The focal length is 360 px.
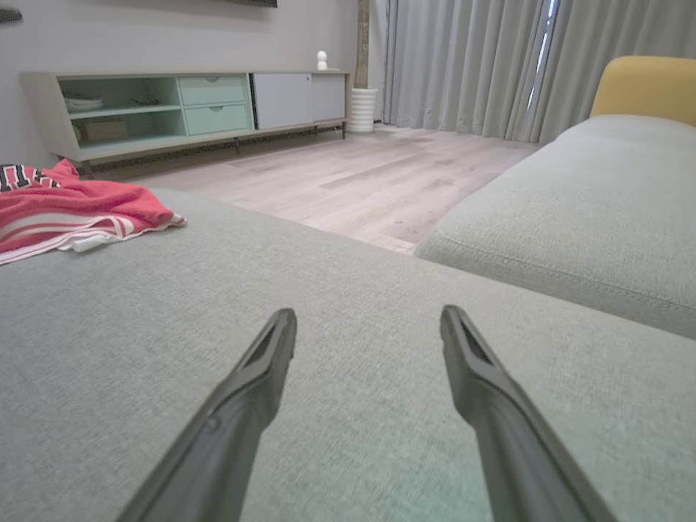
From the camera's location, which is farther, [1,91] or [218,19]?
[218,19]

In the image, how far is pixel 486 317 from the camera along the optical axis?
0.766 feet

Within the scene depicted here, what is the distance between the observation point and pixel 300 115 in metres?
2.622

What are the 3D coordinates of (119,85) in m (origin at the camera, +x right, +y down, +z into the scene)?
(-1.182, -0.911, 1.936)

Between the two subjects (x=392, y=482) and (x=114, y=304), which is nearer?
(x=392, y=482)

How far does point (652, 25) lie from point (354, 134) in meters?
2.328

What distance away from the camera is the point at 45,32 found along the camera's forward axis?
1.691 m

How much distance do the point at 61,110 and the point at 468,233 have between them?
1887 millimetres

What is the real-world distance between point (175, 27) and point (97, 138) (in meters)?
0.805

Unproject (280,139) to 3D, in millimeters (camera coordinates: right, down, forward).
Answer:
(-545, -978, 2994)

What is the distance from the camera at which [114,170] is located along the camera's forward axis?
2.028m

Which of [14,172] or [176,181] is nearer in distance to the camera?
[14,172]

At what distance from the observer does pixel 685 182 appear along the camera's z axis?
0.621 metres

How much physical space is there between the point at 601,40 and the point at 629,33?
0.600 feet

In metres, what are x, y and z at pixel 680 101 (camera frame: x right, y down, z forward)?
(1.803, -0.871, 1.860)

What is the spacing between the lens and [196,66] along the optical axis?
7.563ft

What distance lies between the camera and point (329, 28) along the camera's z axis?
306.9 cm

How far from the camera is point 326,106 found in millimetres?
2810

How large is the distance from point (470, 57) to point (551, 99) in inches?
31.99

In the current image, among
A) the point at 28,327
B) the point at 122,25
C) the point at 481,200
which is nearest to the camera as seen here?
the point at 28,327

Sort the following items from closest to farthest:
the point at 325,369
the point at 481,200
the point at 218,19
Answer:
the point at 325,369
the point at 481,200
the point at 218,19

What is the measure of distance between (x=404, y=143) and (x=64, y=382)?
302.4cm

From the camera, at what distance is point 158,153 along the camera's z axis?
231.3 centimetres
